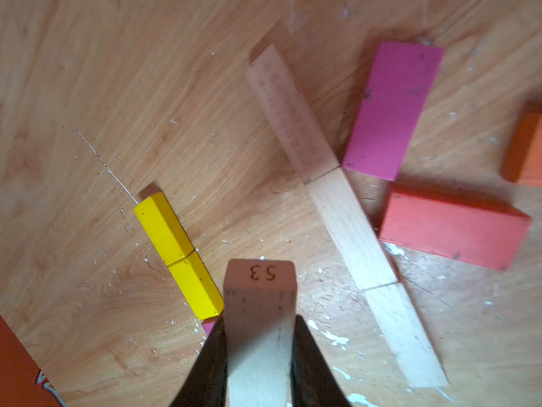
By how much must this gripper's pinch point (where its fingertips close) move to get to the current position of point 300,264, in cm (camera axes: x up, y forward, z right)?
(0.4, 8.4, 2.6)

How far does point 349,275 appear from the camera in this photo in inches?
6.67

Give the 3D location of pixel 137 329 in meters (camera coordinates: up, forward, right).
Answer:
(-0.153, 0.293, -0.175)

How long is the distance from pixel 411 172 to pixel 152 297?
0.28m

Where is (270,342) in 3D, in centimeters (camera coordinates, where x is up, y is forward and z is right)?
(-4.4, 7.9, 0.0)

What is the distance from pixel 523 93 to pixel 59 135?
367 mm

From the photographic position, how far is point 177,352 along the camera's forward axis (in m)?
0.28

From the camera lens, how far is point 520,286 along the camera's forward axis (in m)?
0.14

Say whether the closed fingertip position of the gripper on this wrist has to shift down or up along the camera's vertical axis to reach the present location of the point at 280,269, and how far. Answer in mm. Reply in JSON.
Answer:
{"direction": "up", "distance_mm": 27}

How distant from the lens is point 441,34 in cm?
11.4

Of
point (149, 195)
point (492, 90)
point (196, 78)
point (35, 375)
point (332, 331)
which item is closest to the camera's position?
point (492, 90)

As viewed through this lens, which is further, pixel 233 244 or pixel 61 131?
pixel 61 131

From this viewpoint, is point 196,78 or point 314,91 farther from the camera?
point 196,78

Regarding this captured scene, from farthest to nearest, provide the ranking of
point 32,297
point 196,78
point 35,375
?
point 35,375 > point 32,297 > point 196,78

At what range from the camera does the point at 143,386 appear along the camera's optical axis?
335mm

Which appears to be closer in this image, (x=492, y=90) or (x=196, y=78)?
(x=492, y=90)

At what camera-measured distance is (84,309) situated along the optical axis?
328 millimetres

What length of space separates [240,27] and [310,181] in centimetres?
10.1

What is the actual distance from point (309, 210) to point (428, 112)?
3.36 inches

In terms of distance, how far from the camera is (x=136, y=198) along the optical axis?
0.22 m

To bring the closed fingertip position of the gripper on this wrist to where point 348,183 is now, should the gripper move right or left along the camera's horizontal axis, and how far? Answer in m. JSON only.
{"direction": "right", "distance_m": 0.049}

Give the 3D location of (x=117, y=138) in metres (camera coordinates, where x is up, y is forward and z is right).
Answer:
(0.056, 0.205, -0.143)

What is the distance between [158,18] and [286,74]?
4.31 inches

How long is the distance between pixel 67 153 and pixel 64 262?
0.530ft

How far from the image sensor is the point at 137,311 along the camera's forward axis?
11.00 inches

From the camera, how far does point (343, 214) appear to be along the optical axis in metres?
0.14

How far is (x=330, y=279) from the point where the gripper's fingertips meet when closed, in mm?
93
